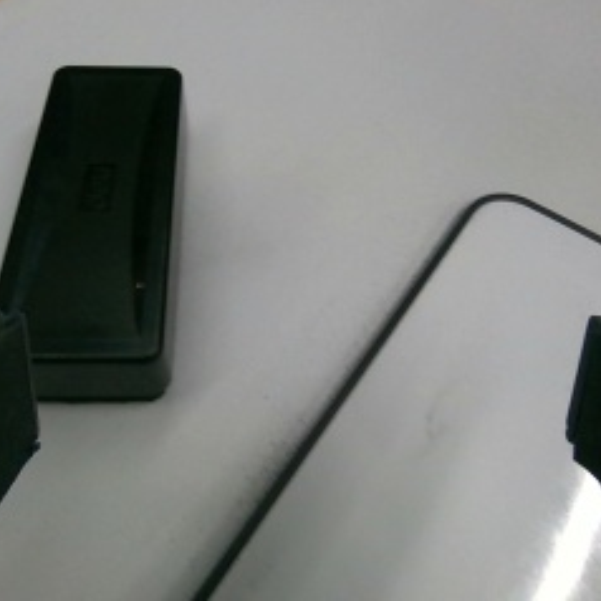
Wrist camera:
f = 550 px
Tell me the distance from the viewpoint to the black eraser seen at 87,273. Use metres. 0.161 metres
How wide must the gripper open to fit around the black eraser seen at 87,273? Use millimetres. 49 millimetres
